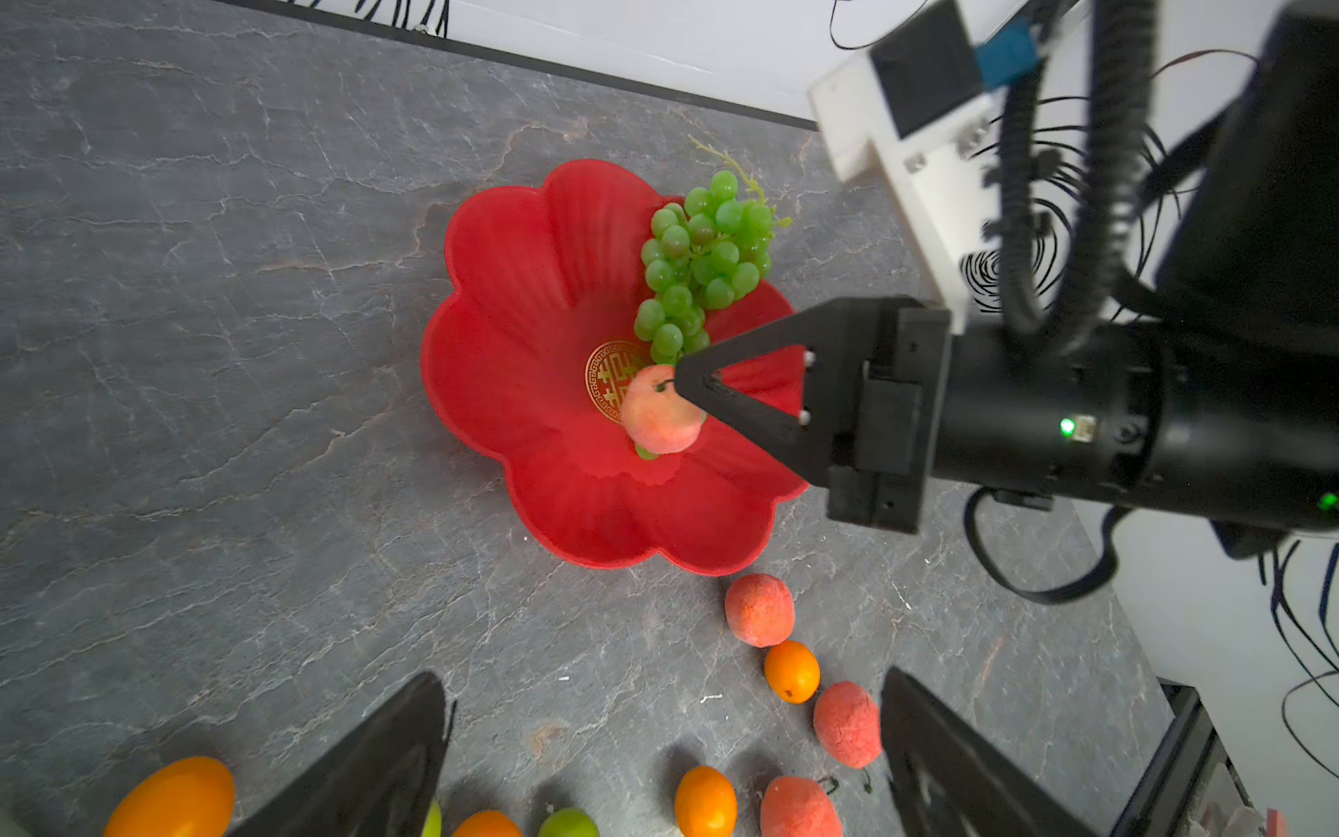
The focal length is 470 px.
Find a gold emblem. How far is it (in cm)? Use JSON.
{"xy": [616, 361], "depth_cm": 32.5}
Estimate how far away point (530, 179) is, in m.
0.345
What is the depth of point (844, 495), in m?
0.155
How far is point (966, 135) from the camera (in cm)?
14.8
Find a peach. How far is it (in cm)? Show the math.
Position in the image: (662, 420)
Endpoints: (634, 377), (684, 449)
Span in pixels = sqrt((684 - 634)^2 + (449 - 377)^2) = 88 px
Physical span ≈ 4.2 cm
Depth = focal length * physical span / span in pixels = 470 * 4.2 / 88 = 22.4 cm
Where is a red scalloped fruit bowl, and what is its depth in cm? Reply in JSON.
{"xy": [541, 248], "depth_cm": 29.8}
